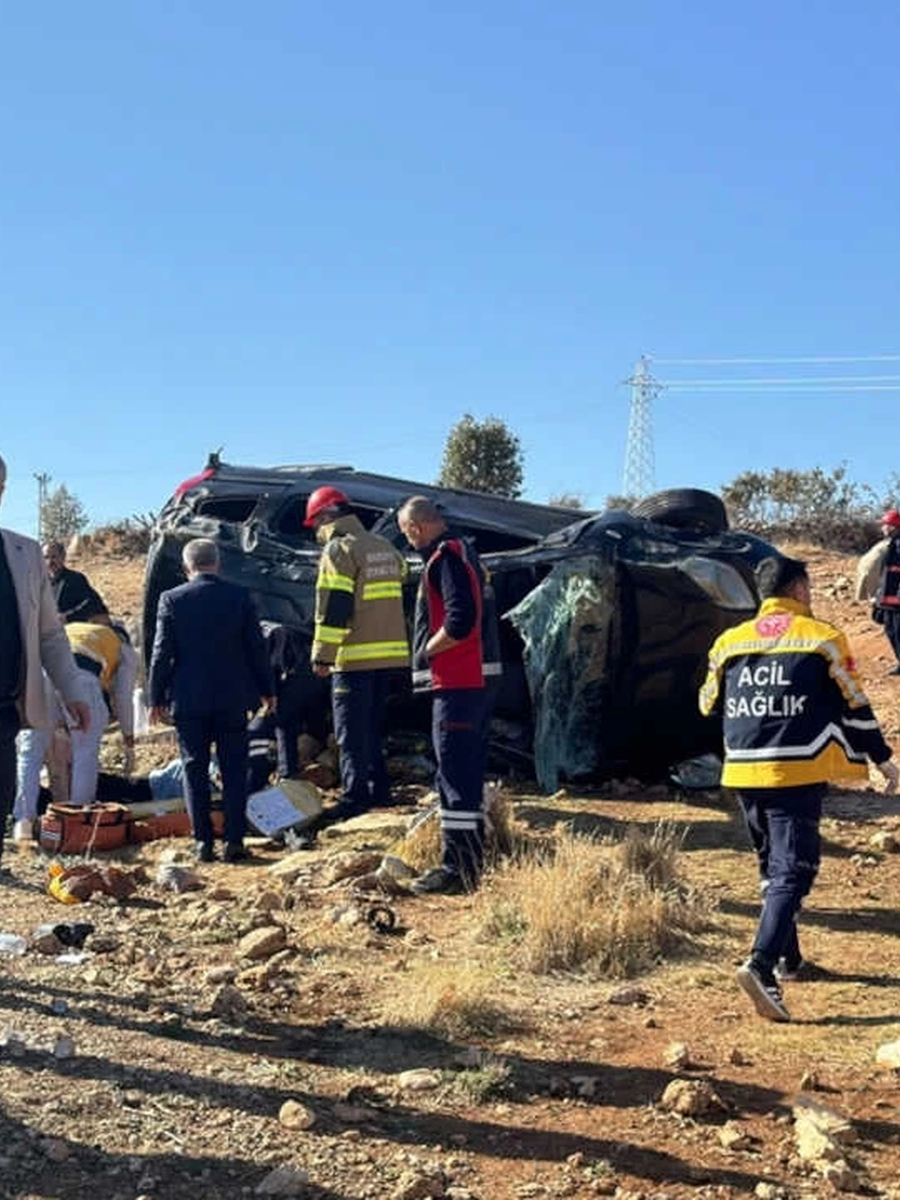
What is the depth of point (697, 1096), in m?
4.160
